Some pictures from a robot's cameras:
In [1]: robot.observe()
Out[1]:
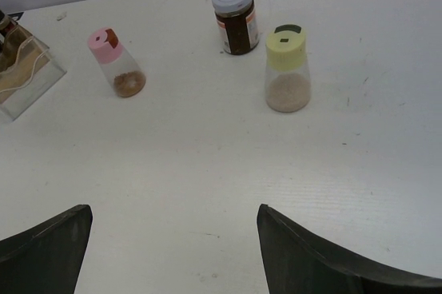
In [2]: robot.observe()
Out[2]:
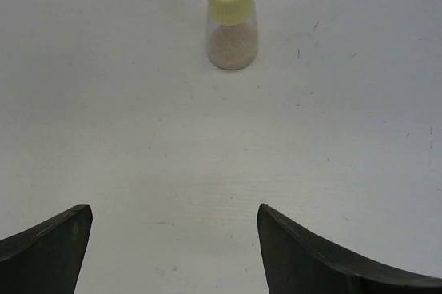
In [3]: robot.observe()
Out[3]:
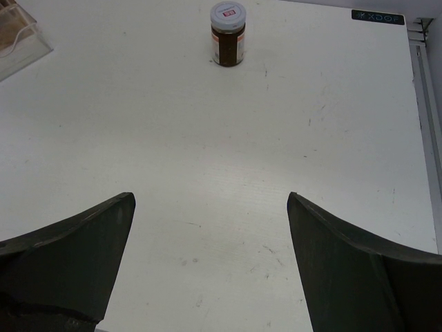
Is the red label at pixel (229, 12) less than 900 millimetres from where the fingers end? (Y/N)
Y

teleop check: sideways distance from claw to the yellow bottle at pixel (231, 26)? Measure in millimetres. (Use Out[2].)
right by 51 millimetres

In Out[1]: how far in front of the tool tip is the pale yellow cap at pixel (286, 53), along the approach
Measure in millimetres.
262 millimetres

